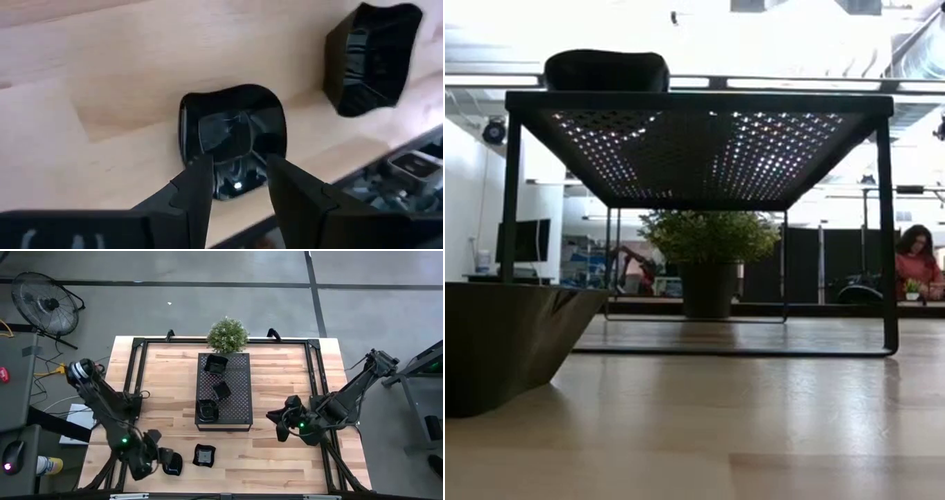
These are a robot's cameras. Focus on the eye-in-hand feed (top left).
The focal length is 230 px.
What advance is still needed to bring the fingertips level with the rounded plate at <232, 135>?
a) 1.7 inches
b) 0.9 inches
a)
